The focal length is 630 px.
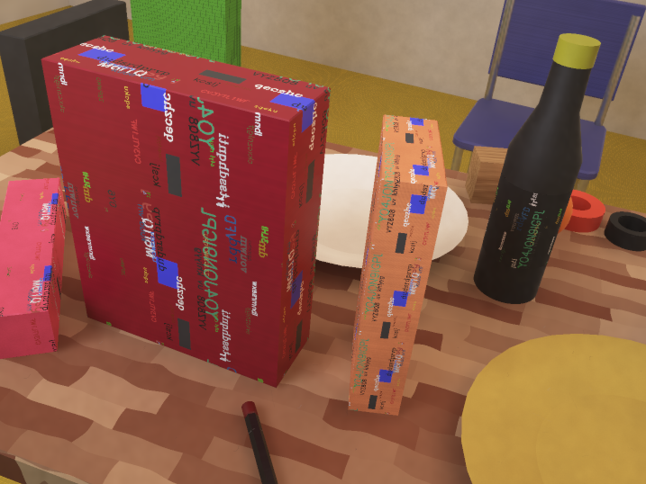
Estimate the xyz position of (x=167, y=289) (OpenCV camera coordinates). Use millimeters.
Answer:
(-112, 34, 459)

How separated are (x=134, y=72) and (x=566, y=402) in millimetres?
382

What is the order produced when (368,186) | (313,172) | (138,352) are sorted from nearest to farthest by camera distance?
(313,172) < (138,352) < (368,186)

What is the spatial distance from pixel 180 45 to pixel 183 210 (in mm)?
1650

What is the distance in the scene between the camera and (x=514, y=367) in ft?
1.588

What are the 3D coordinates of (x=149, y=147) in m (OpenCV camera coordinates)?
(-0.108, -0.059, 0.397)

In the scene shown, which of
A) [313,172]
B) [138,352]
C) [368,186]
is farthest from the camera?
[368,186]

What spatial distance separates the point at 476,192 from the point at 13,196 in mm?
472

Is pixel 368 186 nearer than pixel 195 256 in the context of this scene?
No

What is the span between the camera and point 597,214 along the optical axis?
2.231ft

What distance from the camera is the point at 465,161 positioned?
2.846m

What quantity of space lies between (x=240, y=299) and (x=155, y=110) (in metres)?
0.137

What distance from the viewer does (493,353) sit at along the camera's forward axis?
0.517 m

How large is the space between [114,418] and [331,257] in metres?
0.235

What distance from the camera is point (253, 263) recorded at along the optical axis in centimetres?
41.2

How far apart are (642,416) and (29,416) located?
43.9cm

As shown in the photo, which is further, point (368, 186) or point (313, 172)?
point (368, 186)

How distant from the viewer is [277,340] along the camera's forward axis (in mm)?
441

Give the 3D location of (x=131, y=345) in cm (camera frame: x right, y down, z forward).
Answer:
(-14.8, 8.1, 49.3)

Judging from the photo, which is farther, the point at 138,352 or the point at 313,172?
the point at 138,352

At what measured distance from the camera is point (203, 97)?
36.4cm

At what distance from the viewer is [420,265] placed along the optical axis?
1.242ft

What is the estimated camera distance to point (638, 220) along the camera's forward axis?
2.235 feet
